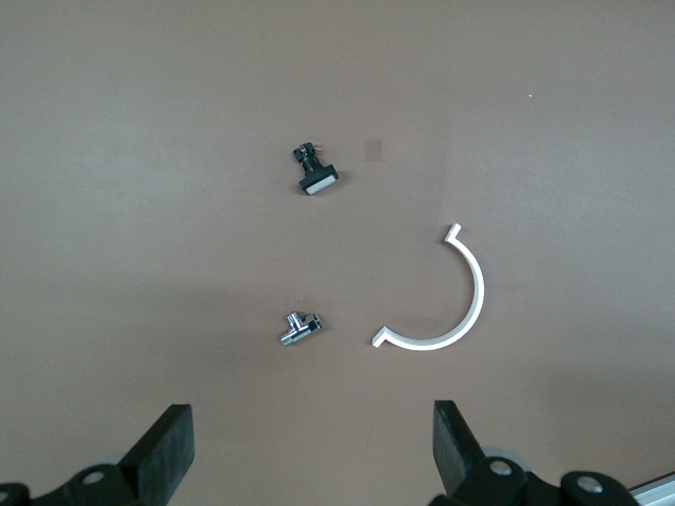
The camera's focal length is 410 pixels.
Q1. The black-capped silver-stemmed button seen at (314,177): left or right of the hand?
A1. Left

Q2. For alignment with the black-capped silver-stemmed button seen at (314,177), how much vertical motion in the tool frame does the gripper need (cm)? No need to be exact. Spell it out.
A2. Up thirteen centimetres

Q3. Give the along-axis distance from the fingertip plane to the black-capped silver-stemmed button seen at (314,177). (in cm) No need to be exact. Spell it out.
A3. Thirty-eight centimetres

